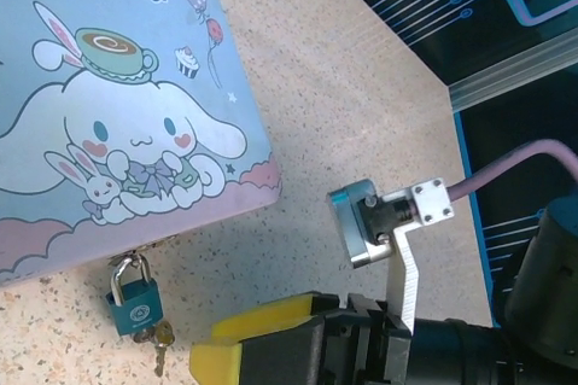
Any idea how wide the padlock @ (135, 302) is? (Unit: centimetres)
2.5 centimetres
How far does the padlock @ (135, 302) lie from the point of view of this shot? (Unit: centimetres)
22.9 centimetres
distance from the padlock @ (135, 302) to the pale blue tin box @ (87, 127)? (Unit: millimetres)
89 millimetres
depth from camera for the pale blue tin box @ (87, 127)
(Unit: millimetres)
177 millimetres
